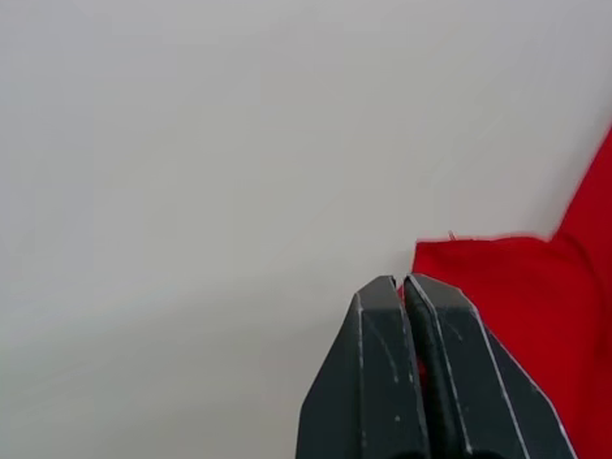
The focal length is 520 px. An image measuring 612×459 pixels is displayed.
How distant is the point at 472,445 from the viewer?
2.14 inches

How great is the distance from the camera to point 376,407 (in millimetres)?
59

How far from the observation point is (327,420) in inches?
2.39

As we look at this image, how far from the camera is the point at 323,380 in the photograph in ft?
0.218

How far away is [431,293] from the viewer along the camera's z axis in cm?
7.9

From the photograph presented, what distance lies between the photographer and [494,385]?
0.199 ft

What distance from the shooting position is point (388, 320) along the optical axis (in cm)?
7.1
